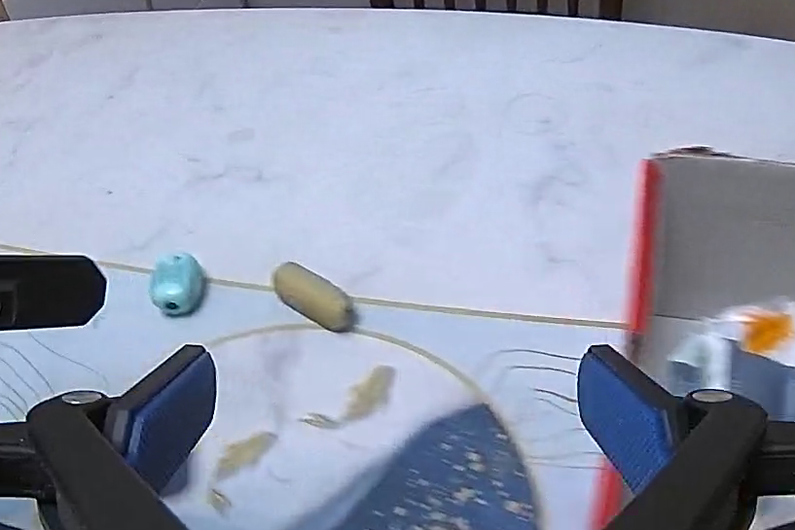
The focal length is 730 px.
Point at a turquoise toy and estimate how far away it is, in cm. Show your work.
Location: (174, 279)
Edge pixels: (178, 254), (178, 316)
Size in pixels = 316 − 254 = 62 px
True size ≈ 3.6 cm
Distance = focal length × true size / size in pixels = 730 × 3.6 / 62 = 42.4 cm
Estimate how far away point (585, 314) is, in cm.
36.8
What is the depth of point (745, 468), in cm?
7.8
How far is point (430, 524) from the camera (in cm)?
29.8
